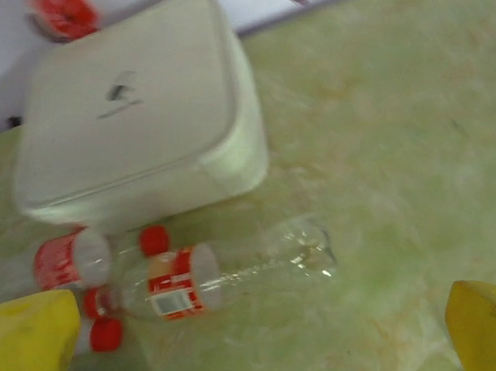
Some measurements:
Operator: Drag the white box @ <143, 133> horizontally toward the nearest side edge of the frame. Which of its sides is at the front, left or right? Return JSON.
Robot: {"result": "left"}
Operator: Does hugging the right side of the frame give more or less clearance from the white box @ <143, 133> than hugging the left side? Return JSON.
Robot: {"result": "more"}
